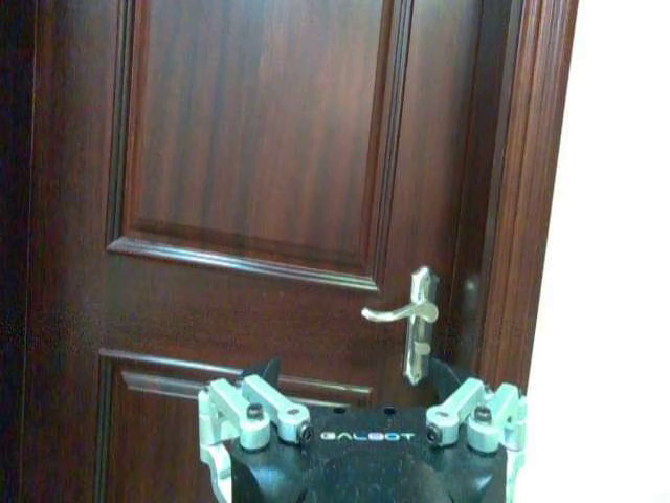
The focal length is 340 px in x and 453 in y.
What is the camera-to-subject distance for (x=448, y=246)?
22.10 inches

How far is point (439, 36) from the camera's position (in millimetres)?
544

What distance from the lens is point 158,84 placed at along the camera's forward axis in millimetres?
532

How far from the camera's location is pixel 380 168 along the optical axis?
55.4cm

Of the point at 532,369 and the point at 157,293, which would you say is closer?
the point at 532,369

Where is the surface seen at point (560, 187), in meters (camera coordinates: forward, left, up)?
(0.470, -0.303, 0.071)

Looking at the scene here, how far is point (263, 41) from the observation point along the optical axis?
535 millimetres

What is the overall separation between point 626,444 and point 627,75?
393 mm

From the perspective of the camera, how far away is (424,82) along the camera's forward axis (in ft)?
1.80

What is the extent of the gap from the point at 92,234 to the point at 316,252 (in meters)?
0.36

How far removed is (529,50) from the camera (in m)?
0.45

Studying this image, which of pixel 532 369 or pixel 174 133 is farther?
pixel 174 133

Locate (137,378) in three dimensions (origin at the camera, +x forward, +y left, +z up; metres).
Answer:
(0.556, 0.334, -0.152)

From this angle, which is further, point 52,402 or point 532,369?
point 52,402

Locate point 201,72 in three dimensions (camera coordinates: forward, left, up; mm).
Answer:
(534, 220, 215)

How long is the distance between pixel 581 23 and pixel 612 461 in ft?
1.53

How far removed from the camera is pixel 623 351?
0.49 metres

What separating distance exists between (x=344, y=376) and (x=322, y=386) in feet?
0.13

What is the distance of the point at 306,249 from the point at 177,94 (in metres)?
0.27

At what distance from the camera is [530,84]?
0.45 metres

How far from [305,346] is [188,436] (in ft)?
0.74
